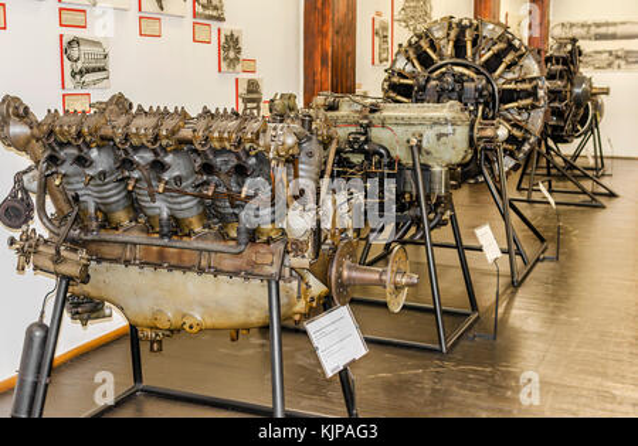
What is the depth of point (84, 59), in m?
3.87
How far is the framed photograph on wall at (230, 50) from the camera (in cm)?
515.6
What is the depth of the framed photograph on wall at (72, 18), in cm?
379.7
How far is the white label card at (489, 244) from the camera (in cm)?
432.8
